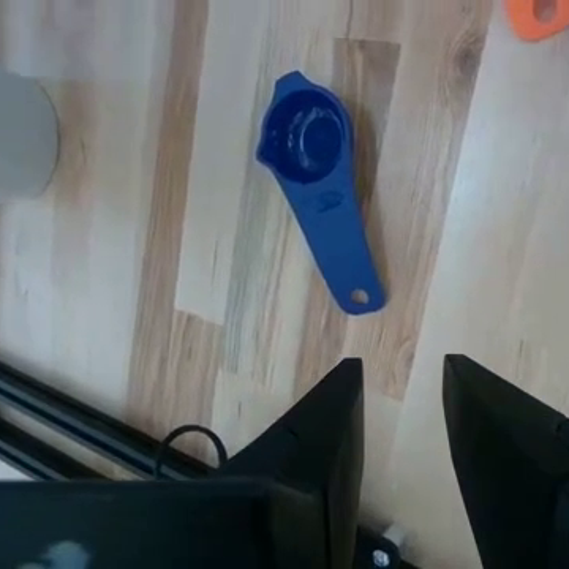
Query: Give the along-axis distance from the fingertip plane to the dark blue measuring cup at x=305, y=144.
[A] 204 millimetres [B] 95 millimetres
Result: A
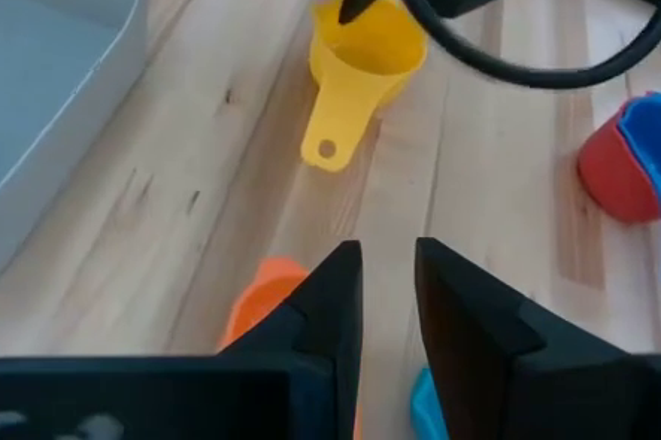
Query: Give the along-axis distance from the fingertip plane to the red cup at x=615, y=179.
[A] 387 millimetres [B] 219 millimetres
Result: B
